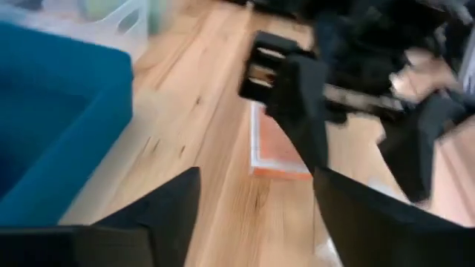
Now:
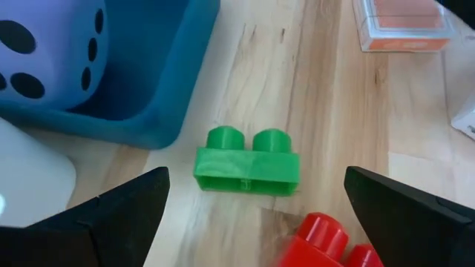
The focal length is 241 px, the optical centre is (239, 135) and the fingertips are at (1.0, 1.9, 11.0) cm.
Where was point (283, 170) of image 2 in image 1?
out of view
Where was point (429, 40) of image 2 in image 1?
[298, 174]
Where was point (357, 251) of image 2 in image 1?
out of view
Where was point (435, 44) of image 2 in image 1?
[304, 177]
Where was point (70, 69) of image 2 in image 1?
out of view
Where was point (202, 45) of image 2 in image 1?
[104, 146]
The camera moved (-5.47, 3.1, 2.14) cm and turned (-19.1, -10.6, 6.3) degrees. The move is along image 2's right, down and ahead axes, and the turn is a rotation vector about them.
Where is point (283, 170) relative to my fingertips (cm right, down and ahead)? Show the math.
Match in image 1: out of view, so can't triangulate
Depth ≈ 14.3 cm
Right of the camera = (x − centre x) × depth / focal length = (283 − 239) × 14.3 / 241 = 2.6 cm
Down from the camera = (y − centre y) × depth / focal length = (170 − 135) × 14.3 / 241 = 2.1 cm
From the fingertips = (right, down, depth) − fingertips = (2.6, 2.1, 14.3) − (1.0, 1.9, 11.0) = (1.6, 0.2, 3.3) cm
Would the fingertips close on that exact spot? no
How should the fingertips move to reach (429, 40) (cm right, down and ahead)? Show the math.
Match in image 1: (298, 174)
Lens distortion: small
With the camera's turn undone = (298, 174) rotated by (19.1, 10.6, -6.3) degrees = (349, 83)
Shift in x = 349 − 429 = -80 px
Pixels from centre = 349 − 239 = 110 px
Depth = (focal length × move right − pixels from centre × move ahead) / shift = (241 × (-5.47) − 110 × 2.14) / (-80) = (-1318.27 − 235.4) / (-80) = -1553.67 / (-80) = 19.4 cm
Right of the camera ≈ 15.5 cm
Down from the camera ≈ -7.8 cm
From the fingertips = (right, down, depth) − fingertips = (15.5, -7.8, 19.4) − (1.0, 1.9, 11.0) = (14.5, -9.7, 8.4) cm
Would the fingertips close on that exact spot? no
